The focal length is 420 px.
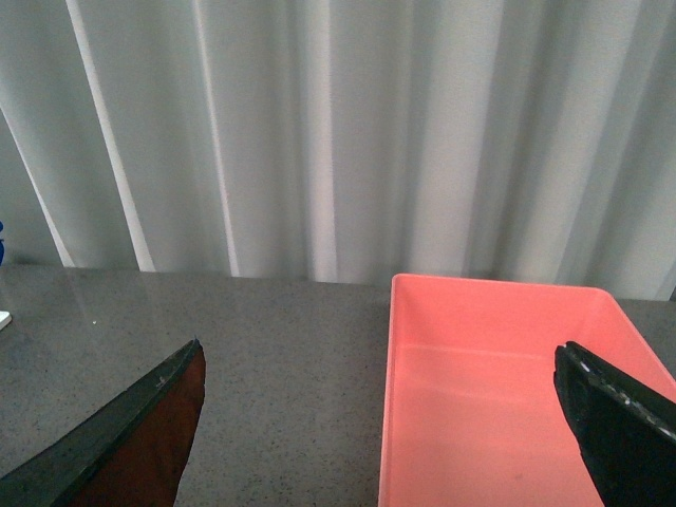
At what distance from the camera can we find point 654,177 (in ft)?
1.831

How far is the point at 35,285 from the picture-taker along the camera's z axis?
678 mm

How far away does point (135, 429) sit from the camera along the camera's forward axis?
7.1 cm

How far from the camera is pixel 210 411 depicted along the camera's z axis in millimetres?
451

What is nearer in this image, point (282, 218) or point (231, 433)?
point (231, 433)

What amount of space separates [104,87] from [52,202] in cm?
23.0

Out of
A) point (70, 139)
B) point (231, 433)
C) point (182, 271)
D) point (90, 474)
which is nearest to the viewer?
point (90, 474)

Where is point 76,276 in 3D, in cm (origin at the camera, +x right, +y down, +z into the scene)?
(-44.1, 2.9, 70.3)

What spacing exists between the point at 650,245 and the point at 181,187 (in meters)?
0.694

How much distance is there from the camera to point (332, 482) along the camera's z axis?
37.8 cm

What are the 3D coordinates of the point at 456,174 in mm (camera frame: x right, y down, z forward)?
(160, -113, 567)

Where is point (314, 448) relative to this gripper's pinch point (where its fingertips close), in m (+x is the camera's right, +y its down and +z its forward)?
(-0.032, 0.163, 0.309)

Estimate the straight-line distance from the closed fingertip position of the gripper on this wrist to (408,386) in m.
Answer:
0.404

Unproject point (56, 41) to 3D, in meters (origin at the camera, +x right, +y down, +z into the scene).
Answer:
(-0.368, -0.284, 0.544)

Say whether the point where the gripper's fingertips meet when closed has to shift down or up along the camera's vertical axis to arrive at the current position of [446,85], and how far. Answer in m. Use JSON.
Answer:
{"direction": "up", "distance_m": 0.236}

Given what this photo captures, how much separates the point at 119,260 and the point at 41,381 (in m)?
0.270

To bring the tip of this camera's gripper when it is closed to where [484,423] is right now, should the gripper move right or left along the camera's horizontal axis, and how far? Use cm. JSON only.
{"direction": "right", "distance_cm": 14.3}

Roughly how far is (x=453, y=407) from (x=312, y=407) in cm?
15.2

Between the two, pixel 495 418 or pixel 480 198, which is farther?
pixel 480 198

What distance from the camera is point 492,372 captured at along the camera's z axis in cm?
49.4

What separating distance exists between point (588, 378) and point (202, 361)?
84 mm

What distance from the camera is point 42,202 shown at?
659 millimetres

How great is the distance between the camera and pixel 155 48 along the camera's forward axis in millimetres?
538

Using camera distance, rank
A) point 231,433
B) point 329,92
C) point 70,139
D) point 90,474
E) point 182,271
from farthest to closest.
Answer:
point 182,271 > point 70,139 > point 329,92 > point 231,433 > point 90,474

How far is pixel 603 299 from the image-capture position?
0.478 meters

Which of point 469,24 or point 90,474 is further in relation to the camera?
point 469,24
